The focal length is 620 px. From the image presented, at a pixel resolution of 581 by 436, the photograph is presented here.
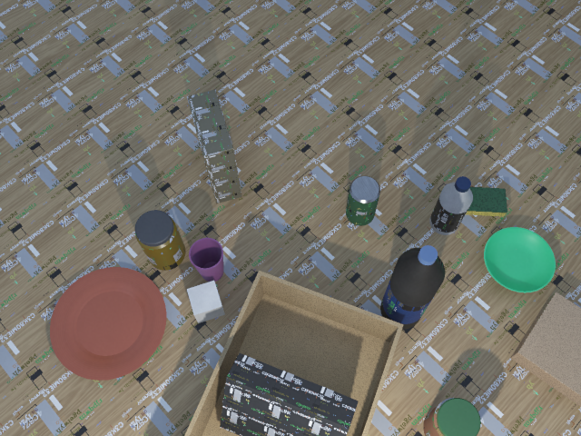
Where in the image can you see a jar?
(453, 419)

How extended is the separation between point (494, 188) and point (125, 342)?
0.880 m

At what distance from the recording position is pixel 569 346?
1.231m

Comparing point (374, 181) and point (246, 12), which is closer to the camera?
point (374, 181)

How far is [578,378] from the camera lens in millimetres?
1204

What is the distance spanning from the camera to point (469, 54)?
161.2cm

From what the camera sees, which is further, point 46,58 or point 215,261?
point 46,58

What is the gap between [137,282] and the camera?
52.79 inches

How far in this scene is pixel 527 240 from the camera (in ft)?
4.495

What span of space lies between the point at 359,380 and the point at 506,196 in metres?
0.534

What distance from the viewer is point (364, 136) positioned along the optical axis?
59.37 inches

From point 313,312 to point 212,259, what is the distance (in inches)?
9.81

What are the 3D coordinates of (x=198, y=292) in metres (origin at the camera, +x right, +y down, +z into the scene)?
(-0.190, 0.153, 1.280)

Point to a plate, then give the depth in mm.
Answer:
(108, 323), 1310 mm

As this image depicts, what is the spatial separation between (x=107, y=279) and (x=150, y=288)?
98 mm

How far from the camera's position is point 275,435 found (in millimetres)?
1142

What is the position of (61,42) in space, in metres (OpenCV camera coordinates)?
(-0.609, -0.467, 1.648)

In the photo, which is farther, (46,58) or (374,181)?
(46,58)

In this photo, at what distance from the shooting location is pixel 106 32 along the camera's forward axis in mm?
1661
